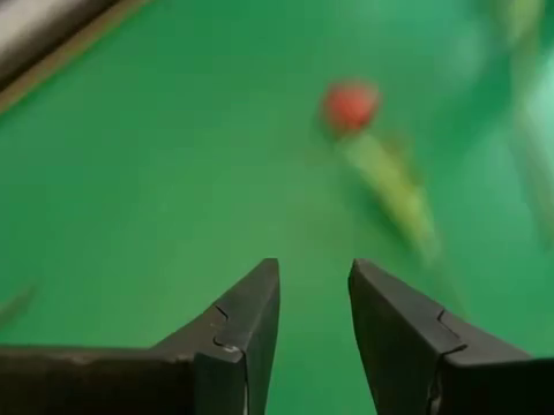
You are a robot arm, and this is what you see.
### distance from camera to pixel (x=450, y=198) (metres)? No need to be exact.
0.29 metres

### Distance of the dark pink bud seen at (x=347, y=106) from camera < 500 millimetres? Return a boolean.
true

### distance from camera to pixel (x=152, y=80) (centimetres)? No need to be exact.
30 centimetres

